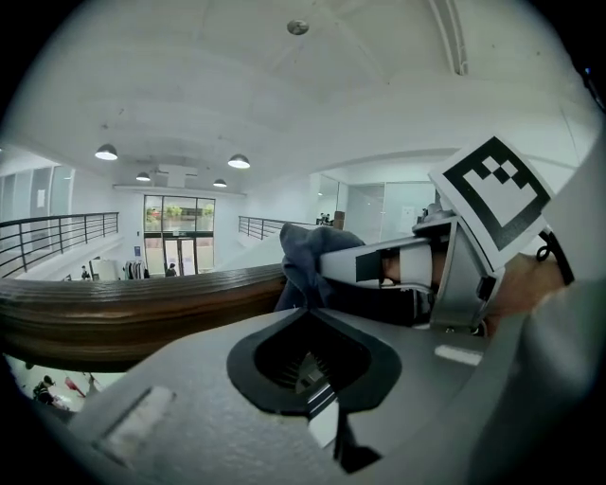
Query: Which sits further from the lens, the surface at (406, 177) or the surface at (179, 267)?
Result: surface at (179, 267)
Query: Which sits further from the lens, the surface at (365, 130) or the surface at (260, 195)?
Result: surface at (260, 195)
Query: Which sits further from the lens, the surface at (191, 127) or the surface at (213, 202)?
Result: surface at (213, 202)
